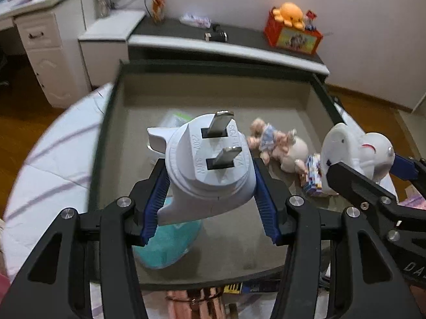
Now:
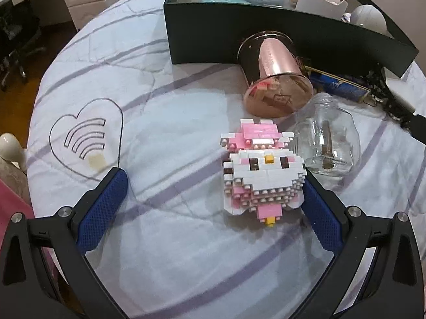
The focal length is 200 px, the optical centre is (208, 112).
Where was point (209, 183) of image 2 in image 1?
out of view
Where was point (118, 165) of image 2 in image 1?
out of view
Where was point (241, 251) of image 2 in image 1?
out of view
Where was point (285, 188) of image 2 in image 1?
out of view
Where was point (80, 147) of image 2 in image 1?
out of view
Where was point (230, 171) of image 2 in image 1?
out of view
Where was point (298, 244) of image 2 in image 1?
out of view
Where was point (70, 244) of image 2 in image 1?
on the gripper
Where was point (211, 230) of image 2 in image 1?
out of view
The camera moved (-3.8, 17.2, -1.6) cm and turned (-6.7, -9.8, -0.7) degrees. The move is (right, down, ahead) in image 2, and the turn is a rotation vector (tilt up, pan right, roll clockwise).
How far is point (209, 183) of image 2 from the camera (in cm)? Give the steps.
Same point in image 1: out of view, so can't triangulate
Depth ~ 10.5 cm
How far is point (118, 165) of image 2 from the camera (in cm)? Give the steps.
Same point in image 1: out of view, so can't triangulate
Depth ~ 10.8 cm
